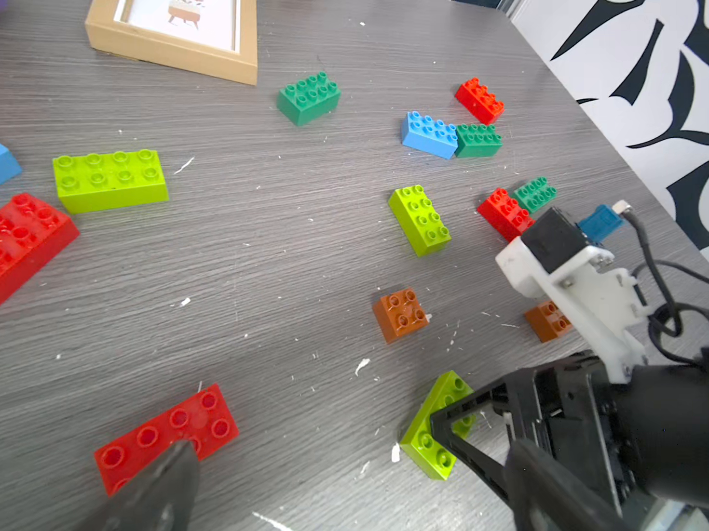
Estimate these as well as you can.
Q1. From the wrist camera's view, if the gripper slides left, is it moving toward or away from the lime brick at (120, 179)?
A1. toward

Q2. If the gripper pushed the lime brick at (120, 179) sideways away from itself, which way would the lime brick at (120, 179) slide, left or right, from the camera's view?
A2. left

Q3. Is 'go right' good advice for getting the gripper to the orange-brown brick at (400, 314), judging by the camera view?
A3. yes

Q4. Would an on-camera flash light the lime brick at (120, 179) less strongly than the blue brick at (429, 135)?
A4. no

